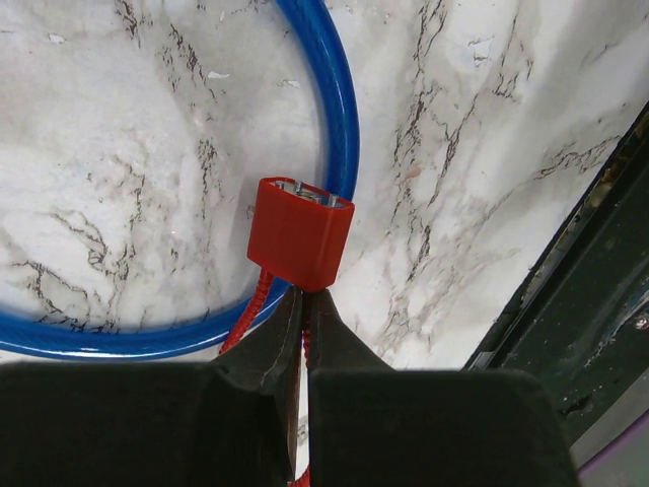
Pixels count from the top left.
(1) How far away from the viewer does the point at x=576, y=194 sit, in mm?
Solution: About 189 millimeters.
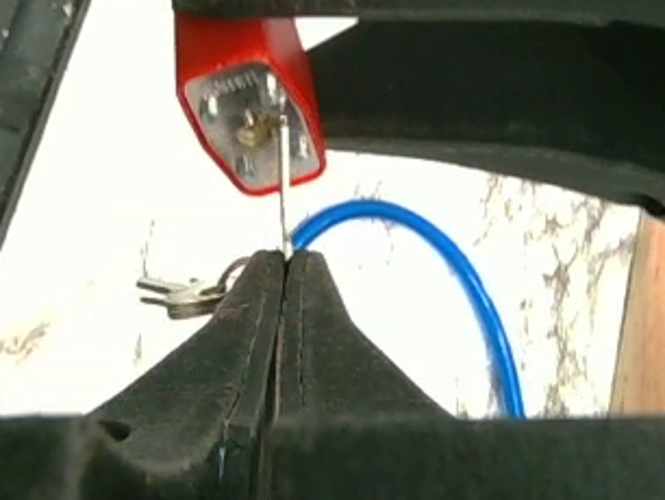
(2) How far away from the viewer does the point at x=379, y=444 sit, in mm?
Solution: About 34 millimeters.
